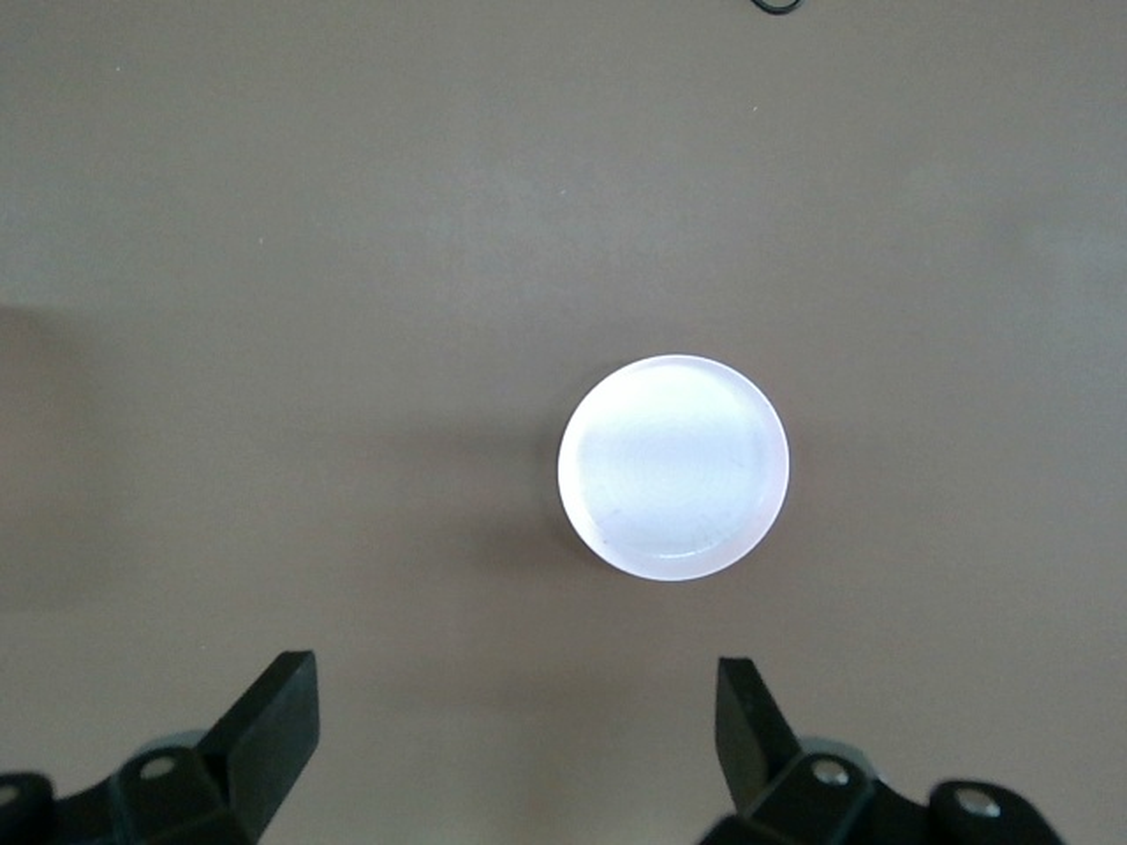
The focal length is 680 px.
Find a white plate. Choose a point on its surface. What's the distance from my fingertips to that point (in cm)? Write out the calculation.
Where the fingertips would meet: pixel (523, 673), depth: about 16.4 cm
White plate: pixel (675, 458), depth: about 55.8 cm
Ahead = object depth - fingertip depth = 55.8 - 16.4 = 39.4 cm
Right of the fingertips: about 9.8 cm
Down from the fingertips: about -3.3 cm
Distance = sqrt(ahead^2 + right^2 + down^2) = sqrt(39.4^2 + 9.8^2 + (-3.3)^2) = 40.7 cm
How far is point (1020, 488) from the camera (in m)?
0.566
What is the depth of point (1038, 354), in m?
0.550
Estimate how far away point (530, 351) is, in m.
0.549
